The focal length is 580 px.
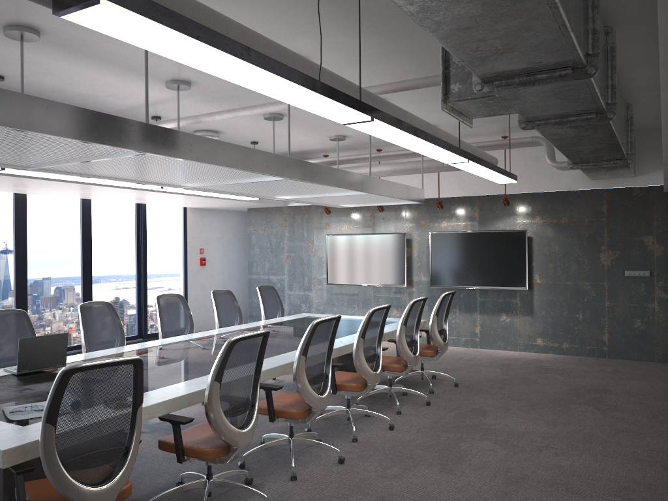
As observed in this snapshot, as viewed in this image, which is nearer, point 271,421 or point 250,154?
point 271,421

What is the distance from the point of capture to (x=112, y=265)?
1020 cm

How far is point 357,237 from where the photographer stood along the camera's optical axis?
10.6m

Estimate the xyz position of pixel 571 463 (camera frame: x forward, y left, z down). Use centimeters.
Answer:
(445, -183, 164)

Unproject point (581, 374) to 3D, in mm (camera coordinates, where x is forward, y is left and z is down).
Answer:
(7546, -3229, 1621)

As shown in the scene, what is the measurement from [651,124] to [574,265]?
226 centimetres

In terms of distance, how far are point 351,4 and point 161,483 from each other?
3631 mm

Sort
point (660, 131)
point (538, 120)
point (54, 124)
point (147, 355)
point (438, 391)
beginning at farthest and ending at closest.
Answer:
point (660, 131)
point (438, 391)
point (147, 355)
point (538, 120)
point (54, 124)

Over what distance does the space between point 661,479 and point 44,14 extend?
549 cm

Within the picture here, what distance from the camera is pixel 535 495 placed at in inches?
153

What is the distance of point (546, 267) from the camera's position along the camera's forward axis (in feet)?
29.7

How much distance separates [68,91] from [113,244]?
15.0 ft

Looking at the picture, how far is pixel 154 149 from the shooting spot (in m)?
3.77

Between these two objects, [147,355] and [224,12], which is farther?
[147,355]

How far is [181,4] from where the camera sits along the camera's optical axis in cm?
278

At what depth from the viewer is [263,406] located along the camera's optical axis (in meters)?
4.43

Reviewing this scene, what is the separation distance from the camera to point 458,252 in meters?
9.63

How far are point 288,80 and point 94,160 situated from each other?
1.91m

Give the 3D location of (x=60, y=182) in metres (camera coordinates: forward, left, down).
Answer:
(7.23, 3.42, -0.85)

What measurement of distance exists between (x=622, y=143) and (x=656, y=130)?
3.06 m

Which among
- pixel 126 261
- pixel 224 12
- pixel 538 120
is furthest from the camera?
pixel 126 261

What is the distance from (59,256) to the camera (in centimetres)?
932

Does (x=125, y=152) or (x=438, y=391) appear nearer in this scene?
(x=125, y=152)
